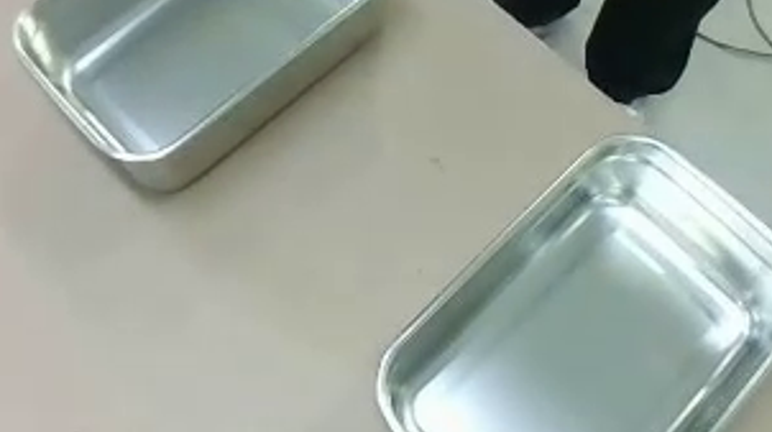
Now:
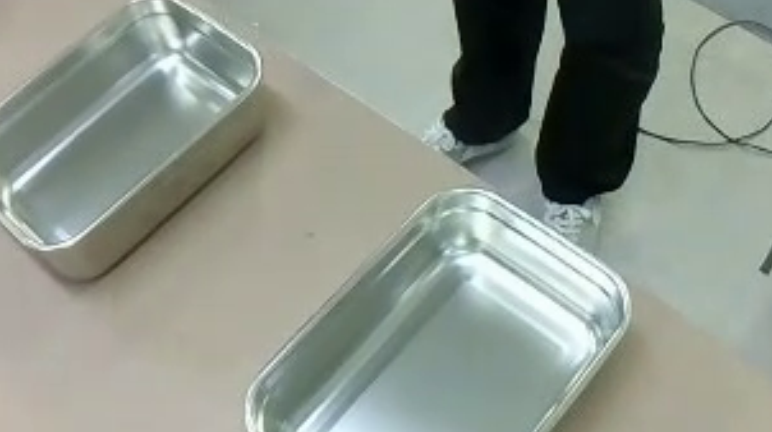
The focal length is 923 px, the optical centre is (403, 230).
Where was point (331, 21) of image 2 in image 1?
out of view
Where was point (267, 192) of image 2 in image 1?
[384, 103]
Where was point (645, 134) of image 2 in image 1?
[700, 37]
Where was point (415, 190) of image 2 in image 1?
[556, 119]
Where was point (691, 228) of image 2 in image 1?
[732, 140]
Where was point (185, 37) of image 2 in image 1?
out of view
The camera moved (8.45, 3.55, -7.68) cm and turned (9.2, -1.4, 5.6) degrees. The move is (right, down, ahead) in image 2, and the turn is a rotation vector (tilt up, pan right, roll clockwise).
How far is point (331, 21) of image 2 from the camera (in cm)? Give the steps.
Same point in image 1: out of view, so can't triangulate
Depth ~ 191.1 cm
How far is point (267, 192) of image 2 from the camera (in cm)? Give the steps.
Same point in image 1: (384, 103)
Lens distortion: small
With the camera's turn undone = (384, 103) rotated by (-9.2, 1.4, -5.6) degrees = (402, 253)
Parallax in x = 402 - 267 = 135 px
Pixels from centre = 402 - 403 = -1 px
Depth = (focal length * move right - pixels from centre * move ahead) / parallax = (923 * 8.45 - (-1) * (-7.68)) / 135 = (7799.35 - 7.68) / 135 = 7791.67 / 135 = 57.7 cm
